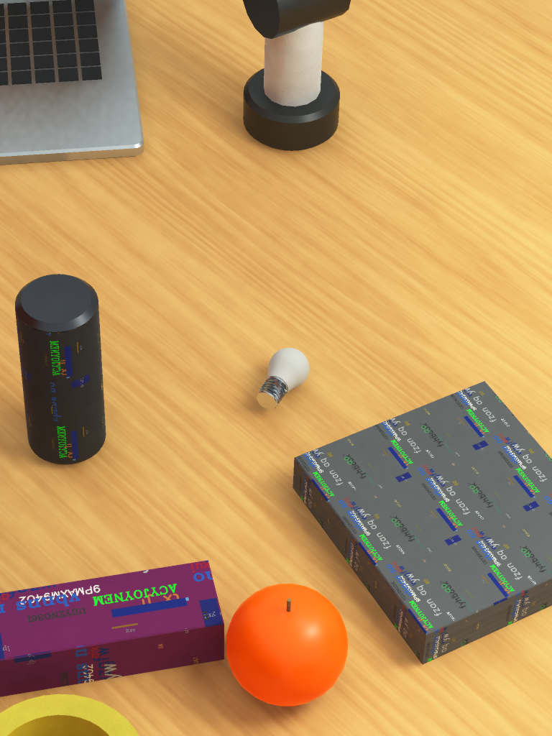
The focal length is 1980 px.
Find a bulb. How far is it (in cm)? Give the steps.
Position in the image: (282, 376)
Edges: (256, 398), (303, 354)
Apparent size = sqrt((303 - 256)^2 + (398 - 354)^2) = 64 px
Physical size ≈ 4.7 cm
Distance = focal length * physical size / apparent size = 1980 * 4.7 / 64 = 145.4 cm
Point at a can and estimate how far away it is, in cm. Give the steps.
Position in the image: (61, 368)
Edges: (21, 372), (101, 366)
Apparent size = sqrt((101 - 21)^2 + (372 - 366)^2) = 80 px
Physical size ≈ 5.2 cm
Distance = focal length * physical size / apparent size = 1980 * 5.2 / 80 = 128.7 cm
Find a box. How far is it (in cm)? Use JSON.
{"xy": [440, 517], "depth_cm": 127.3}
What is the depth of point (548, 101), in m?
1.627
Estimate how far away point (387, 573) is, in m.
1.240
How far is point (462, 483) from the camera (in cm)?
129.3
